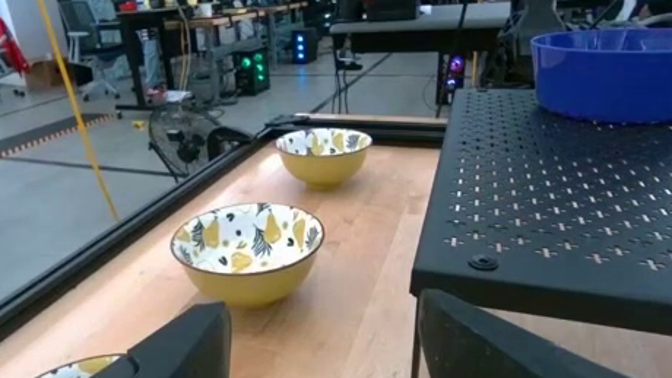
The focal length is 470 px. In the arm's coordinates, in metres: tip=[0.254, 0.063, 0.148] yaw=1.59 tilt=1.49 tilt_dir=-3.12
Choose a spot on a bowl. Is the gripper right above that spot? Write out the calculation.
Bowl: at (246, 247)
Spot straight below the gripper: below the picture
Gap right in the picture: about -0.045 m
Gap up in the picture: about 0.296 m
Picture right, in the arm's axes = (cos(yaw), sin(yaw)) = (cos(1.59), sin(1.59)) = (-0.019, 1.000)
Picture up, in the arm's axes = (-sin(yaw), cos(yaw)) = (-1.000, -0.019)
Move = gap right * picture right + gap up * picture up = -0.045 * (-0.019, 1.000) + 0.296 * (-1.000, -0.019) = (-0.295, -0.051) m
Goal = tip + move = (0.254, 0.063) + (-0.295, -0.051) = (-0.041, 0.012) m
Length of the move = sqrt((-0.295)^2 + (-0.051)^2) = 0.299 m
Lined up (within 0.02 m)? 0.299 >= 0.02, so no
